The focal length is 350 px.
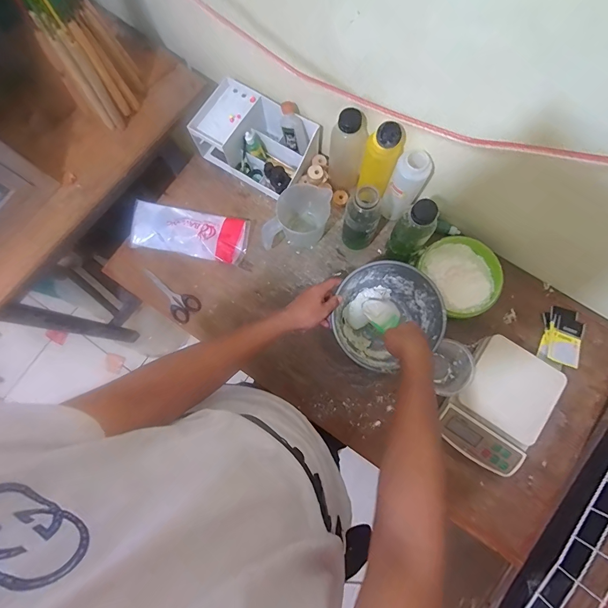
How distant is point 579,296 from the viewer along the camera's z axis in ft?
2.300

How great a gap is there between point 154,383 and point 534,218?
71.8 centimetres

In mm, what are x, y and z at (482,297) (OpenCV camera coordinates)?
(341, -13, 665)

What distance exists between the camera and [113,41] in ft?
2.174

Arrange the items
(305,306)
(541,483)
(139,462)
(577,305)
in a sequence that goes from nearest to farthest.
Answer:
(139,462) < (305,306) < (541,483) < (577,305)

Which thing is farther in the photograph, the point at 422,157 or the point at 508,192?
the point at 508,192

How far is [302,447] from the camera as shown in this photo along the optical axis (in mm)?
470

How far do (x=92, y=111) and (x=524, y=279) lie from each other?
95.2 cm

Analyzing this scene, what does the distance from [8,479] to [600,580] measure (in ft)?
2.577

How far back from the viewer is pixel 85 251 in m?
1.095

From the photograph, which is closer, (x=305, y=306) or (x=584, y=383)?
(x=305, y=306)

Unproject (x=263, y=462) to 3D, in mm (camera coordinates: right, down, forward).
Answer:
(-44, 172, 378)

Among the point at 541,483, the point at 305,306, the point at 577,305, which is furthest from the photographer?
the point at 577,305

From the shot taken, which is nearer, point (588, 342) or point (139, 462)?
point (139, 462)

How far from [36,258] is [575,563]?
1.118 m

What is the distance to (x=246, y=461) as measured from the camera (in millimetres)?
362

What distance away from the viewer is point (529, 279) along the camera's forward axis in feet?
2.394

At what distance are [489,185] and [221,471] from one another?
0.646 m

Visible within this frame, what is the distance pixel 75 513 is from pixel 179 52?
91.1cm

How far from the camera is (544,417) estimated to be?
0.613 meters

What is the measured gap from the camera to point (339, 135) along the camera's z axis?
662mm

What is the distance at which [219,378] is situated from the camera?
469 mm

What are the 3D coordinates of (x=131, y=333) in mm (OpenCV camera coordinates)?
(-571, 97, 1149)
